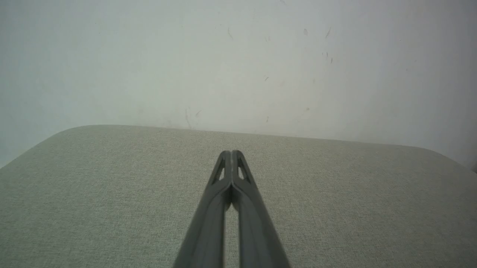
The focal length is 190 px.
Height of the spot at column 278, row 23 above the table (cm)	25.4
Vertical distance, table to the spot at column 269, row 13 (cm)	27.3
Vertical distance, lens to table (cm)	20.3
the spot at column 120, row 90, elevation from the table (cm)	4.1
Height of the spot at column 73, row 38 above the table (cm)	18.1
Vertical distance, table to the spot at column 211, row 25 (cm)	23.5
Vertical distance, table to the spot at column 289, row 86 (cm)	8.9
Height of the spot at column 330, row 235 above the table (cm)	0.0
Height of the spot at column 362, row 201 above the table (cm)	0.0
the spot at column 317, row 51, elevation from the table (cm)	19.6
